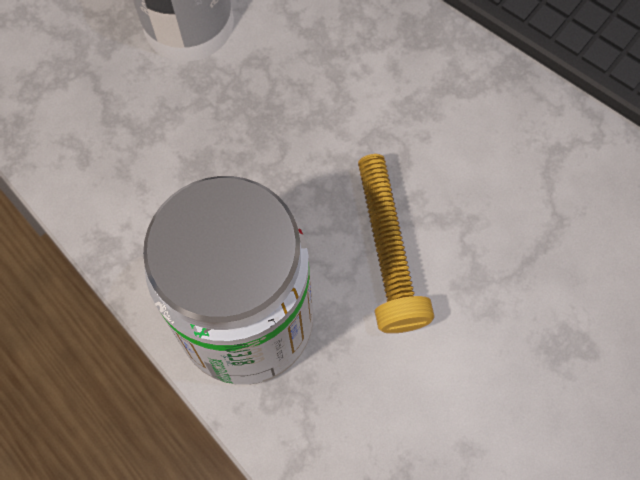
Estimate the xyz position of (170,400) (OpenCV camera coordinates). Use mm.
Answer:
(-224, 240, 1357)

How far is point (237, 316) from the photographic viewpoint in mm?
375

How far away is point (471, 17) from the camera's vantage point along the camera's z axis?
55.7 centimetres

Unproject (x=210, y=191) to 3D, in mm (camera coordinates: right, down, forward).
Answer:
(-48, -21, 395)

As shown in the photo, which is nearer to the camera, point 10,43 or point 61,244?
point 61,244

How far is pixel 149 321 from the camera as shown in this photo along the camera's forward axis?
1.622 ft

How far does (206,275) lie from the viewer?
0.38 meters

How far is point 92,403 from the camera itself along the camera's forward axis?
1357 millimetres

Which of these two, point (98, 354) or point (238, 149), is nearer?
point (238, 149)

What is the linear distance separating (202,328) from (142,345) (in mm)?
111

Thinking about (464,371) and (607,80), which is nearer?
(464,371)

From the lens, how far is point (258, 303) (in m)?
0.38

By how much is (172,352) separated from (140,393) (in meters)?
0.91

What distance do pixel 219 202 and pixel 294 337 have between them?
0.277ft

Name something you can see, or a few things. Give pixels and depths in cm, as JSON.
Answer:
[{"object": "jar", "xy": [231, 278], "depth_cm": 38.1}]

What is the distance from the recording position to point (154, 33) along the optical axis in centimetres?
53.4

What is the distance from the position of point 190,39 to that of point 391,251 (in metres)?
0.18

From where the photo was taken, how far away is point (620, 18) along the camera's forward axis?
543mm
